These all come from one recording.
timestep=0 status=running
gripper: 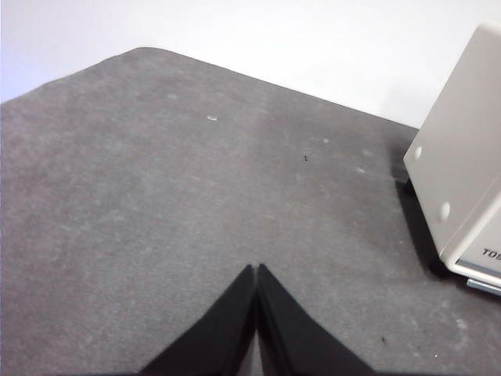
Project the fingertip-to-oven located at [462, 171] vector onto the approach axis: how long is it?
8.0 inches more.
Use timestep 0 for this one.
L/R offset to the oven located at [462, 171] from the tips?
About 7.3 inches to the right.
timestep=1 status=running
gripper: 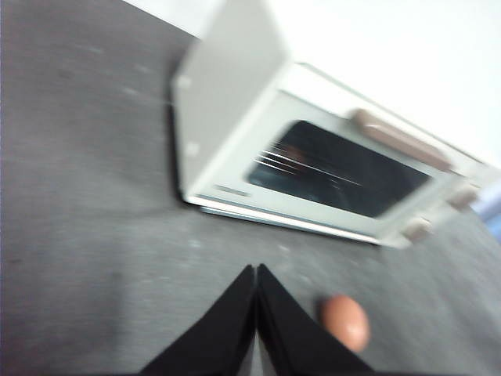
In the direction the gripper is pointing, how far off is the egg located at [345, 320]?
Still 7.5 inches.
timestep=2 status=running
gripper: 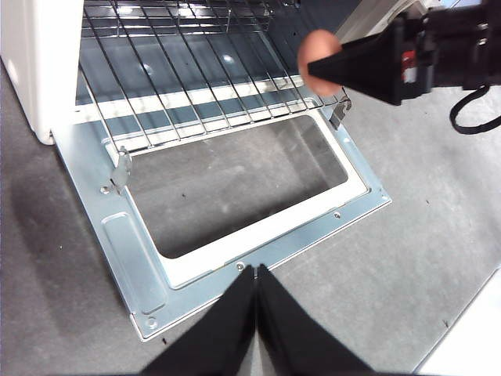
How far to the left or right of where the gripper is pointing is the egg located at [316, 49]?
Close to 2.0 inches to the right.
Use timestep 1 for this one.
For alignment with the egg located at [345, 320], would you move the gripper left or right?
right
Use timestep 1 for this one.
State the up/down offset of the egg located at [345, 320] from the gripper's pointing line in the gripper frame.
Estimate: 7.3 inches down.
